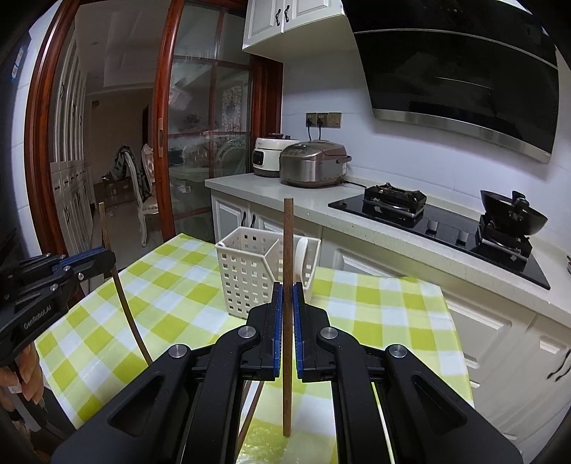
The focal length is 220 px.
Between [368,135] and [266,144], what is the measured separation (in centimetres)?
56.0

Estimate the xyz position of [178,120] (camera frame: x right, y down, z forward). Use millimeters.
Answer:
(-630, -669, 1041)

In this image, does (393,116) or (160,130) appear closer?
(393,116)

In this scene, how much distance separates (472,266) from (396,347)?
505mm

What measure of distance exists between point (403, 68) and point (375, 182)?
61.5 cm

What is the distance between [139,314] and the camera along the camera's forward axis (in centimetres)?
35.1

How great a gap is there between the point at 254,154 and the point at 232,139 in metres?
0.325

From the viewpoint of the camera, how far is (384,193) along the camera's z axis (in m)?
0.739

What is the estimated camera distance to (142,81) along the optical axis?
2978mm

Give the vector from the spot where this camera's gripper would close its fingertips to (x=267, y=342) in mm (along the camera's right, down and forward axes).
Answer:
(-8, 2, -56)

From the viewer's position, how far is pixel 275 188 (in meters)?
0.965

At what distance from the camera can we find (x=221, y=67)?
1.075m

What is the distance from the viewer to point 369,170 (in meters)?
1.103

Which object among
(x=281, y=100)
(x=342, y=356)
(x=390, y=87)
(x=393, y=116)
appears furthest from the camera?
(x=281, y=100)

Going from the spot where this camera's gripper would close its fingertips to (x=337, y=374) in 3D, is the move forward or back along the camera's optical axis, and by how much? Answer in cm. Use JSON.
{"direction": "back", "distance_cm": 7.2}

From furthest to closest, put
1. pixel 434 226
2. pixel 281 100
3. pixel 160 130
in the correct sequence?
1. pixel 281 100
2. pixel 160 130
3. pixel 434 226

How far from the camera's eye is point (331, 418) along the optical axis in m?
0.211

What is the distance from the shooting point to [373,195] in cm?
76.3

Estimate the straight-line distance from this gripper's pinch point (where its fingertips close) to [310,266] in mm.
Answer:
244

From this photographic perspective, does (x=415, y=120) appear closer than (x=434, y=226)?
No

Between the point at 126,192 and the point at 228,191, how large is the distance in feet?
15.671

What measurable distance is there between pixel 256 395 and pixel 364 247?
0.489 m

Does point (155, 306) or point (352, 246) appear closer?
point (155, 306)

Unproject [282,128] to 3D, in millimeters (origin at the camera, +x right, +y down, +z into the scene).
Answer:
(-36, -763, 1437)

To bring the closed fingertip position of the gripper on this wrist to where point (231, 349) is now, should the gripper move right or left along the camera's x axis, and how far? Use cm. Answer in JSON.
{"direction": "left", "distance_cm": 2.0}

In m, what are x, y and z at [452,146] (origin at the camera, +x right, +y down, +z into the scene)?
(0.764, -0.415, 0.744)

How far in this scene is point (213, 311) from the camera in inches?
15.42
